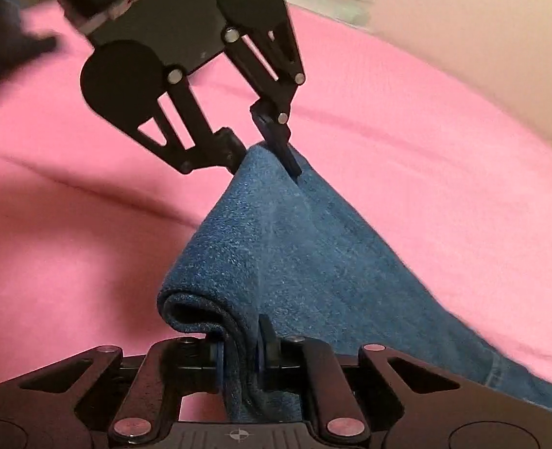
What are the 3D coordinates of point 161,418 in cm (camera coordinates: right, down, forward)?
(-2.1, 3.7, 5.8)

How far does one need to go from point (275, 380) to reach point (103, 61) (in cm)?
17.7

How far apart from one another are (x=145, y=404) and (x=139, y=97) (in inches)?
6.63

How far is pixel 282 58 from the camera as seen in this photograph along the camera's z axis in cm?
21.7

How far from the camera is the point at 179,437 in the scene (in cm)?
5.3

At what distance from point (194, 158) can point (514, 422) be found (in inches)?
8.84

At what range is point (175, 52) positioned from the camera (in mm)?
182

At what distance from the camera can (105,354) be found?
0.080 meters

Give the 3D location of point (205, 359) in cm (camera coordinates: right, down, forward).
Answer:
(-1.9, 3.8, 9.4)

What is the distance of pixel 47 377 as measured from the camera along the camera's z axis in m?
0.065

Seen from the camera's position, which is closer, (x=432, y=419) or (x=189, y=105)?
(x=432, y=419)

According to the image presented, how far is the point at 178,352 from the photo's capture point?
3.57 inches

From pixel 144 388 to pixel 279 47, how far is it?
0.214m

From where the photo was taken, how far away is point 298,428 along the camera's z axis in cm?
5.8

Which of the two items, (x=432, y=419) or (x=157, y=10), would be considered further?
(x=157, y=10)

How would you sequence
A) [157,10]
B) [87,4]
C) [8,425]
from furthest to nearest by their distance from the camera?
1. [157,10]
2. [87,4]
3. [8,425]

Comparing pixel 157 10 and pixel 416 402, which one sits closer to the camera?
pixel 416 402

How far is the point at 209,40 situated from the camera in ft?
0.612

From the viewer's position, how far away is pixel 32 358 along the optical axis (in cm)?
17.9

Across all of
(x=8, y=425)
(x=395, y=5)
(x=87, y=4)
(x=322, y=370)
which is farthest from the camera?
(x=395, y=5)

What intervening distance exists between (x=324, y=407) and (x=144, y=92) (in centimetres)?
18.1

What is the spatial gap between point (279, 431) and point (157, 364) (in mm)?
36

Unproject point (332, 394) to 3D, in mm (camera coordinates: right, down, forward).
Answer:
(13, 35, 69)
